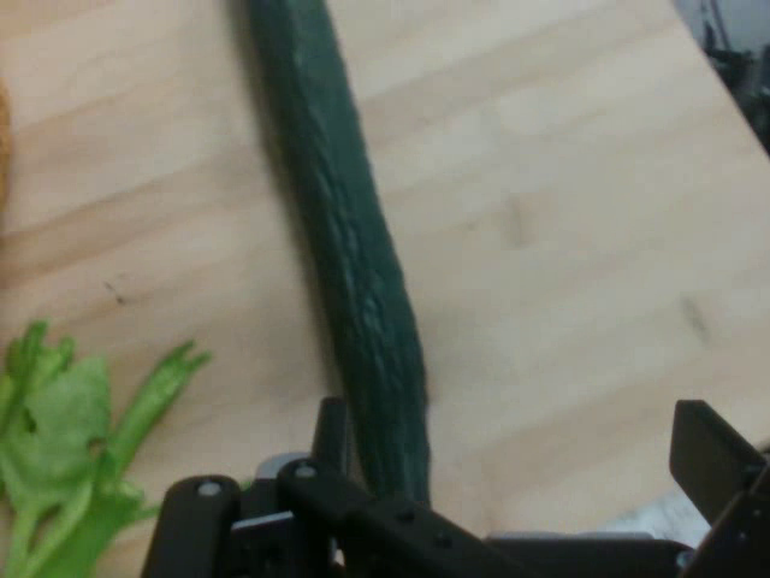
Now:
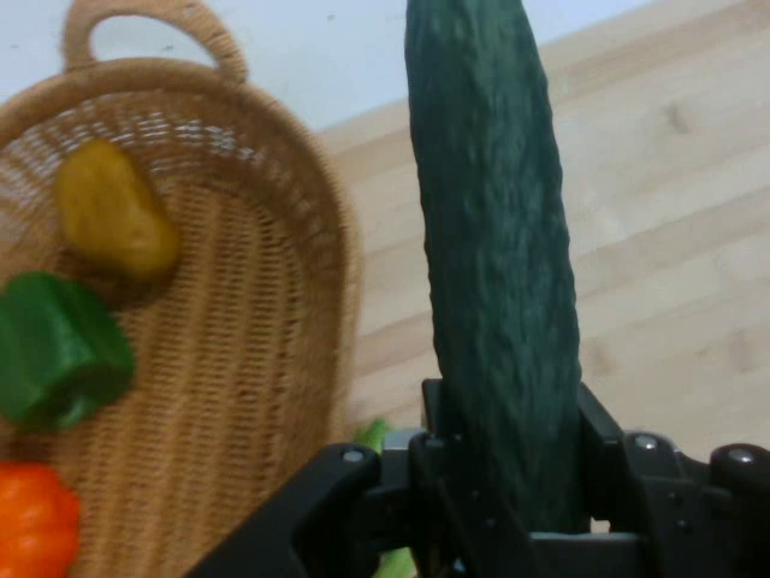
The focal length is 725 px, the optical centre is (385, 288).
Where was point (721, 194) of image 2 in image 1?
[489, 45]
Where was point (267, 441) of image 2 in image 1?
out of view
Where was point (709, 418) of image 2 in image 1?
[474, 309]
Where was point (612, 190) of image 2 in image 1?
[363, 42]
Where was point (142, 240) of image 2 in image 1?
out of view
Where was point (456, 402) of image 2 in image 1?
moved
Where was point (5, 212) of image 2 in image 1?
out of view
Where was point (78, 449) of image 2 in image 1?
out of view
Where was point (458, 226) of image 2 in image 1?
moved
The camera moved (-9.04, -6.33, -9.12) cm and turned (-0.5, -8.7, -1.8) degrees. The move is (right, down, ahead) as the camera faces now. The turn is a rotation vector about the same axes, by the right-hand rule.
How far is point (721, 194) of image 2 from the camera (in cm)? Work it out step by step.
Same point in image 1: (489, 45)
Lens distortion: small
Corrected for the turn = (489, 45) rotated by (0.5, 8.7, 1.8) degrees = (613, 35)
Shift in y = 35 − 194 = -159 px
Pixels from centre = 35 − 288 = -253 px
Depth = (focal length × move down − pixels from centre × move ahead) ÷ shift = (725 × (-6.33) − (-253) × (-9.12)) ÷ (-159) = (-4589.25 − 2307.36) ÷ (-159) = -6896.61 ÷ (-159) = 43.4 cm
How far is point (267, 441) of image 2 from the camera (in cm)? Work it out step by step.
Same point in image 1: out of view, so can't triangulate
Estimated depth ≈ 42.3 cm
